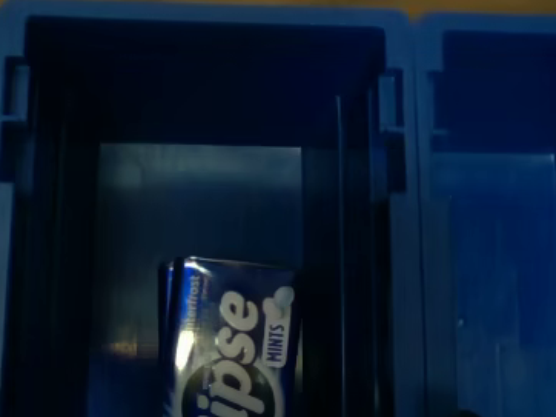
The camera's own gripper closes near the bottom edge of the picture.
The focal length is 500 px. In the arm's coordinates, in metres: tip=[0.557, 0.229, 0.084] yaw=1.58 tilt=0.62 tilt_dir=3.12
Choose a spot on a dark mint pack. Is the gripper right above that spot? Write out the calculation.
Dark mint pack: pixel (228, 390)
Where the gripper would land: (207, 382)
Error right in the picture ≈ 0.006 m
Error up in the picture ≈ -0.002 m
Picture right, in the arm's axes = (cos(yaw), sin(yaw)) = (cos(1.58), sin(1.58)) = (-0.009, 1.000)
Picture up, in the arm's axes = (-sin(yaw), cos(yaw)) = (-1.000, -0.009)
Move = error right × picture right + error up × picture up = 0.006 × (-0.009, 1.000) + (-0.002) × (-1.000, -0.009) = (0.002, 0.006) m
Target = tip + move = (0.557, 0.229) + (0.002, 0.006) = (0.559, 0.235) m
Distance to move = √(0.002² + 0.006²) = 0.006 m
Lined up (within 0.02 m)? 0.006 < 0.02, so yes
